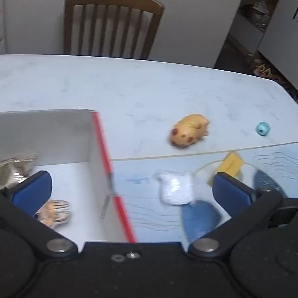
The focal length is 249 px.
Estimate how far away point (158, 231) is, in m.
0.316
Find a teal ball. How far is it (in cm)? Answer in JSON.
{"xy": [262, 128], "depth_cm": 50.9}
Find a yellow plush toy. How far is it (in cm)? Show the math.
Position in the image: (189, 129)
Opposite edges: (182, 118), (195, 142)
Apparent size = √((195 − 182)² + (142 − 118)²) = 27 px
Real size ≈ 4.9 cm
Distance from the camera = focal length × real size ÷ apparent size = 249 × 4.9 ÷ 27 = 45.2 cm
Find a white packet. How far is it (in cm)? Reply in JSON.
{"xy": [175, 186], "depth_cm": 35.6}
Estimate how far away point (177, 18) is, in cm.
125.3
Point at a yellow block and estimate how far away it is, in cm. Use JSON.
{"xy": [231, 163], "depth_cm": 39.4}
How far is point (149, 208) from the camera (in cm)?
34.0
